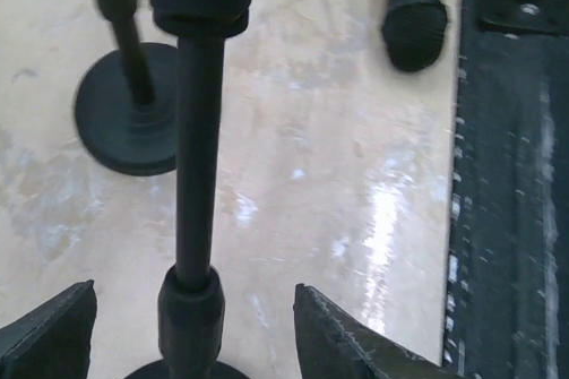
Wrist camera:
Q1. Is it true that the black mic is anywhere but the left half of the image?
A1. Yes

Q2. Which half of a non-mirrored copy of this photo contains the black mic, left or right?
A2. Right

